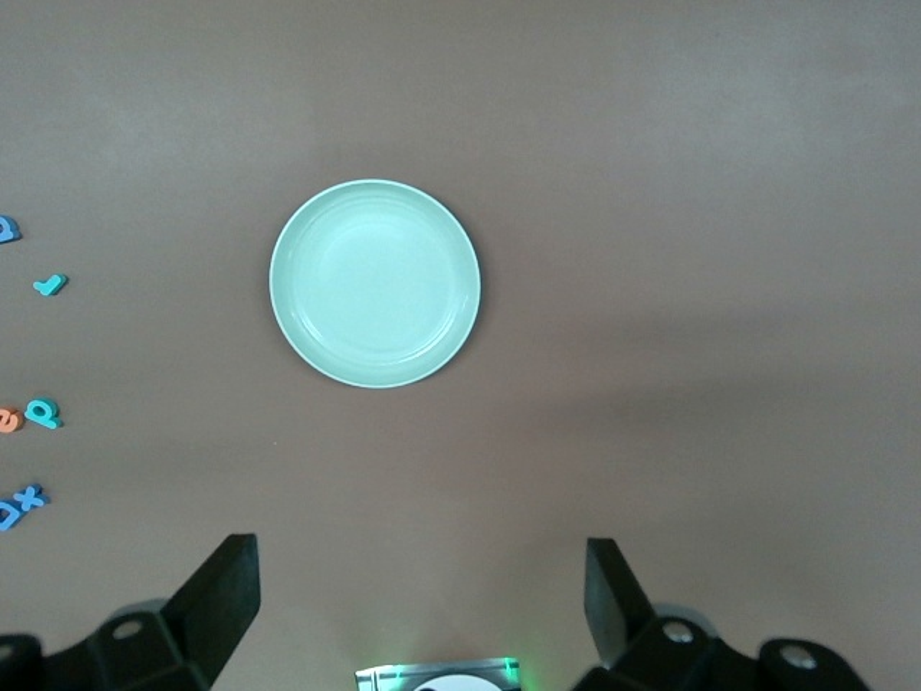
For alignment with the blue plate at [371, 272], is a rightward move of the end effector required? Return a boolean.
=> false
Given the gripper's current pointing direction, how far ahead of the fingertips is the blue plate?
=> 15.5 inches
